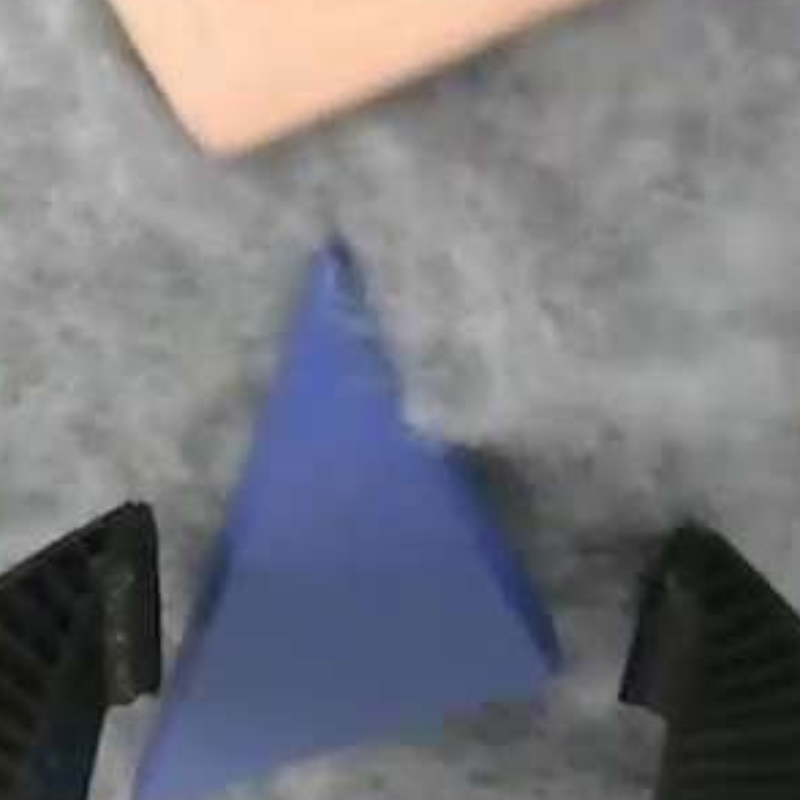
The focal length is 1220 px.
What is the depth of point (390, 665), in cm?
11.5
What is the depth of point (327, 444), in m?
0.106
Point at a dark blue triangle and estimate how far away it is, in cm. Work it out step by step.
Location: (352, 531)
Endpoints: (225, 523), (557, 638)
Apparent size = √((557 - 225)² + (638 - 523)²) = 351 px
Actual size ≈ 3.3 cm
Distance from the camera = focal length × actual size / apparent size = 1220 × 3.3 / 351 = 11.5 cm
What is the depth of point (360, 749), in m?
0.133
